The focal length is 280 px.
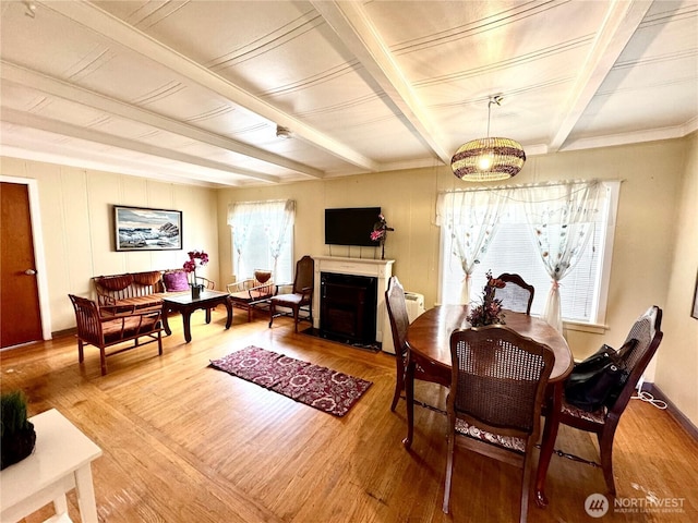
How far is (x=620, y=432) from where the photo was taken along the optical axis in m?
2.17

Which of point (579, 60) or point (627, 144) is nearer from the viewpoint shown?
point (579, 60)

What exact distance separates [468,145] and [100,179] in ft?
16.9

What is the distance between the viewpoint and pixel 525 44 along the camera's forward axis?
141 centimetres

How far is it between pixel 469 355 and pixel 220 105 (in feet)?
7.87

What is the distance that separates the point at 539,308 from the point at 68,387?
4947mm

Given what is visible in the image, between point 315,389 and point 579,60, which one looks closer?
point 579,60

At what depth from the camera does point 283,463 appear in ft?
6.02

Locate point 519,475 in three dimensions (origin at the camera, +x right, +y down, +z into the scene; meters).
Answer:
(1.10, 1.38, 1.78)

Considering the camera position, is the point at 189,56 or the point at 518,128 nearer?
the point at 189,56

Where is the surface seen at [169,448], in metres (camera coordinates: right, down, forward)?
(-1.26, 1.31, 1.94)

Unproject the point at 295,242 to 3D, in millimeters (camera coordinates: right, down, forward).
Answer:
(-957, -338, 4895)

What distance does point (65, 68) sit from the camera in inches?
63.8

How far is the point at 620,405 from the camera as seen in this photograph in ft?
5.07

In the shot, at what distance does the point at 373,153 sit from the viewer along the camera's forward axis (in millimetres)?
3340

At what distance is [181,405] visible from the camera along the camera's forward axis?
2.41m

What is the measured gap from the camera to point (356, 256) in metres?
4.20

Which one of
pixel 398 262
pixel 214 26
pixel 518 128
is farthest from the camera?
pixel 398 262

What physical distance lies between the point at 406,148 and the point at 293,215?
237cm

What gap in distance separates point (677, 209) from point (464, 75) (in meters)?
2.48

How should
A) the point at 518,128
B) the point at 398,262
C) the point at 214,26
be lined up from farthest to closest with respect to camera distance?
the point at 398,262
the point at 518,128
the point at 214,26

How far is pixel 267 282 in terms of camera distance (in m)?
5.12

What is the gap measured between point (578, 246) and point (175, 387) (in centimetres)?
430
